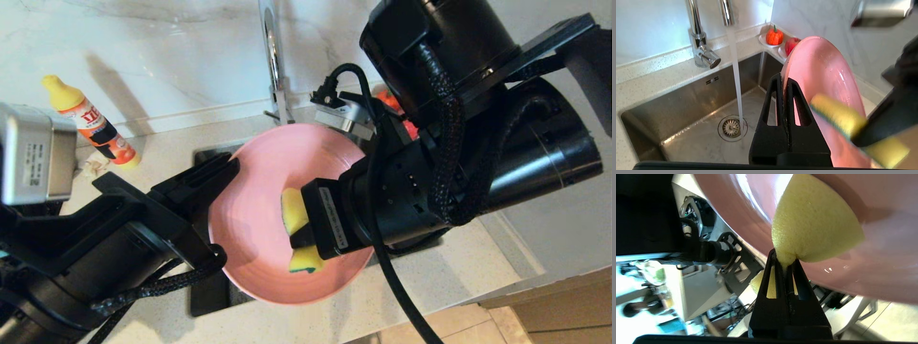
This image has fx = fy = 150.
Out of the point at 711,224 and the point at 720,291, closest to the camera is the point at 720,291.
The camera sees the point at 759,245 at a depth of 18.4 cm.
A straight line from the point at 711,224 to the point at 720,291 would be 136.1 cm long.
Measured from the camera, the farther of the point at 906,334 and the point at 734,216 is the point at 906,334.
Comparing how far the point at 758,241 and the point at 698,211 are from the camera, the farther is the point at 698,211.
